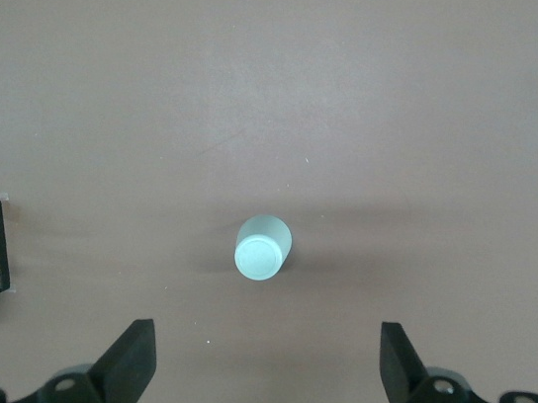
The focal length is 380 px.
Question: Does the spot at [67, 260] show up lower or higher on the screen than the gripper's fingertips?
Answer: higher

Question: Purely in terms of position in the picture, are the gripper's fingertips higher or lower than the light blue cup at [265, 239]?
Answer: lower

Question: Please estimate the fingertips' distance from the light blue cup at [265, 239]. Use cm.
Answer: 28.2 cm

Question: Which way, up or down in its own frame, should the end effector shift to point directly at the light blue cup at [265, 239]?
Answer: down

